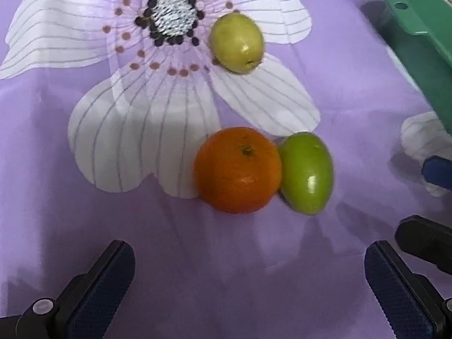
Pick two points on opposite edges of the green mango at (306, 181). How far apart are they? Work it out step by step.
True size ≈ 4.5 cm
Endpoints: (304, 132), (308, 215)
Size in the image = √((308 - 304)² + (215 - 132)²) = 83 px
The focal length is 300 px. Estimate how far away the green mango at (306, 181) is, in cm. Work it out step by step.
Distance = focal length · true size / size in the image = 300 · 4.5 / 83 = 16.3 cm
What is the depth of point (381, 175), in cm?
20.6
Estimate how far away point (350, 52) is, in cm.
24.1
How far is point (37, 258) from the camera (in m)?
0.09
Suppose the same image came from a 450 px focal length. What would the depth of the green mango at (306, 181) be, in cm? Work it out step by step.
Distance = focal length · true size / size in the image = 450 · 4.5 / 83 = 24.4 cm
